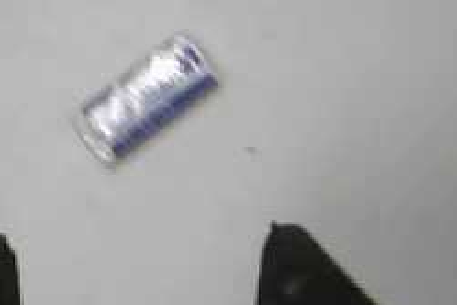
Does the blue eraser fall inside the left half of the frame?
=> yes
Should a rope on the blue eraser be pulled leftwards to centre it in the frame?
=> no
